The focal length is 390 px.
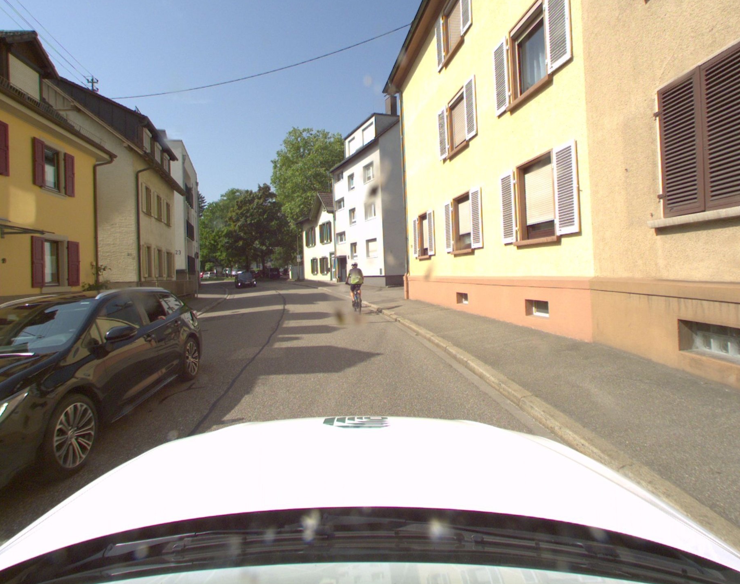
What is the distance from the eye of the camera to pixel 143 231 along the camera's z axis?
17.2 metres

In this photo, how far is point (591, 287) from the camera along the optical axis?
20.8 ft

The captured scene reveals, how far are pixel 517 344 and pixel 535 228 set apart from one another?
2919mm

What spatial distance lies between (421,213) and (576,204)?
335 inches

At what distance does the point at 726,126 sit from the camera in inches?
155

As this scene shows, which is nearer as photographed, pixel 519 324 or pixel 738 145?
pixel 738 145

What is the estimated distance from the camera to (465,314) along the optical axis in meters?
10.7

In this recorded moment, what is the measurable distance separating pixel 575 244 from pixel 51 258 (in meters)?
13.8

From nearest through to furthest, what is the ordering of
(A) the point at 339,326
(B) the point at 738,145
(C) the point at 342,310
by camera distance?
(B) the point at 738,145 → (A) the point at 339,326 → (C) the point at 342,310

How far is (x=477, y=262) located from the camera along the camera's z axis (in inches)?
409

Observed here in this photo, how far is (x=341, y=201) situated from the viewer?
114 feet

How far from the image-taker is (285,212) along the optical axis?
177 feet

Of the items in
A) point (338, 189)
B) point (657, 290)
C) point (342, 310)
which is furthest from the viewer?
point (338, 189)

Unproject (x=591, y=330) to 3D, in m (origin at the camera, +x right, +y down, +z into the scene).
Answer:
(3.47, 0.58, 6.46)

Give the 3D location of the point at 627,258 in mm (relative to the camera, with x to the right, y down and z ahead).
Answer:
(3512, -469, 5582)

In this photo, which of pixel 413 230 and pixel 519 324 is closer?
pixel 519 324

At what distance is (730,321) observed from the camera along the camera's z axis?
4.07 metres

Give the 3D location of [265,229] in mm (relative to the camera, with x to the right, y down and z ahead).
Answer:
(-15561, -9189, 57155)

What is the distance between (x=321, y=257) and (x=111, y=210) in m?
24.3

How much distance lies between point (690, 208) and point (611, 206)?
147 centimetres

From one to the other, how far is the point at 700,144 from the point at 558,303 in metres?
3.40

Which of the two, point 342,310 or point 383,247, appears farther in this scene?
point 383,247

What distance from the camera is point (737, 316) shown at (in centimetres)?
399
